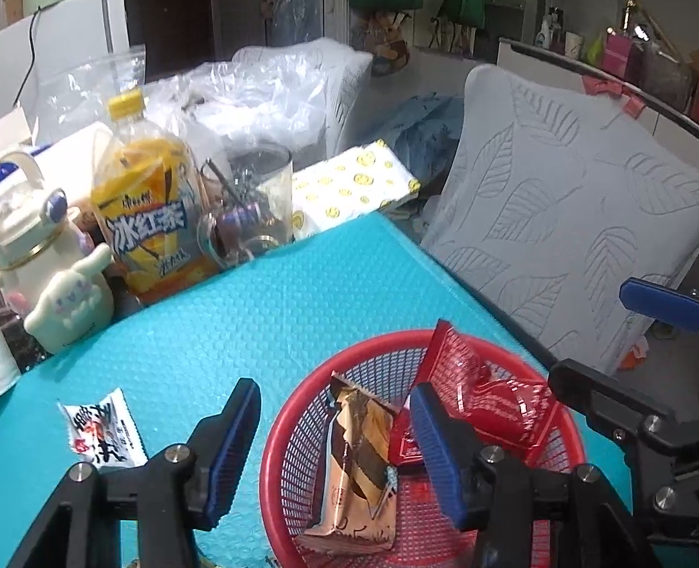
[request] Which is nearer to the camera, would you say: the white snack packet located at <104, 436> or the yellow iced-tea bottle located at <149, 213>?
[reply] white snack packet
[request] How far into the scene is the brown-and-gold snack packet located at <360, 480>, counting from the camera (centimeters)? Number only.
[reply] 15.8
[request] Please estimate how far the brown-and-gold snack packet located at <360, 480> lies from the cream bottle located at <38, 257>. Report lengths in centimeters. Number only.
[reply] 27.5
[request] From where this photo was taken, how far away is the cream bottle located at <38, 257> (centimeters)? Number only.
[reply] 18.1
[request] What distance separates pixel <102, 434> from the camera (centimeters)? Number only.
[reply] 16.4
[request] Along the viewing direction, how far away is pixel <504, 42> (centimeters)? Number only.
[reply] 115.7
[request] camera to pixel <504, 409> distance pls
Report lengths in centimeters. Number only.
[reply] 16.5
